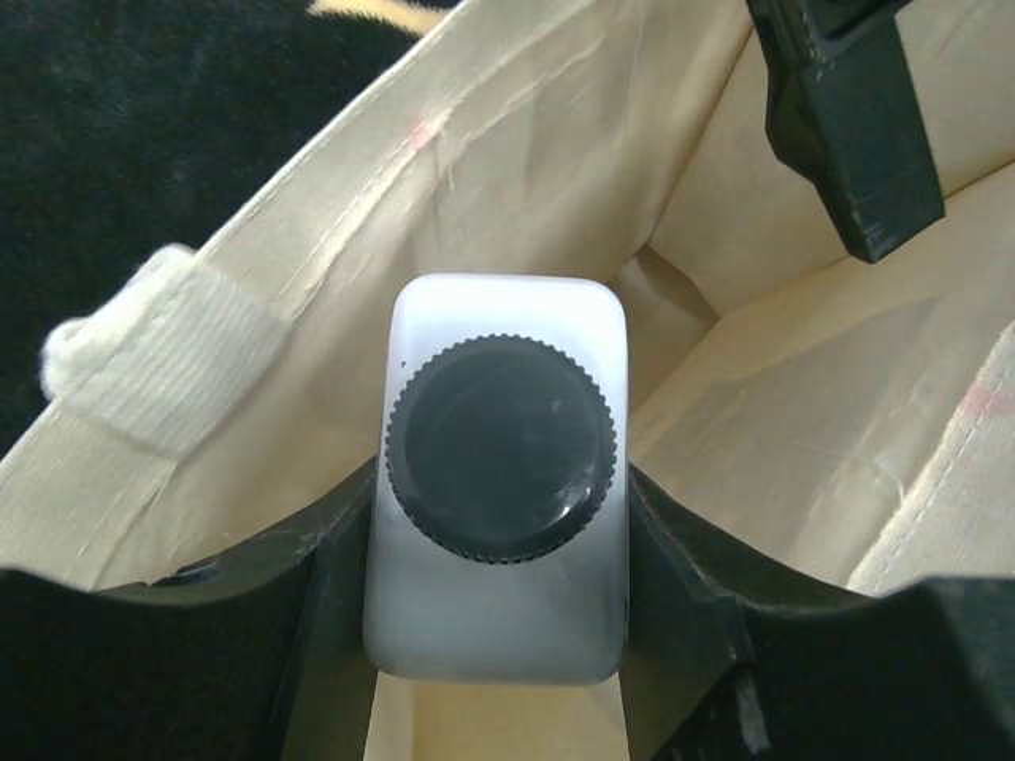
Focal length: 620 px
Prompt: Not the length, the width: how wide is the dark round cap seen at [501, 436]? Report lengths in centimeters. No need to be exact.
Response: 3 cm

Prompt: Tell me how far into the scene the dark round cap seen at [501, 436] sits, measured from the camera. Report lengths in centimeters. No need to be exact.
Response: 9 cm

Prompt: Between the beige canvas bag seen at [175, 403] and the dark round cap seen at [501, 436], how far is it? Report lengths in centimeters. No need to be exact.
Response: 7 cm

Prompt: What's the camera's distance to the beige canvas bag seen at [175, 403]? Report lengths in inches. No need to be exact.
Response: 5 in

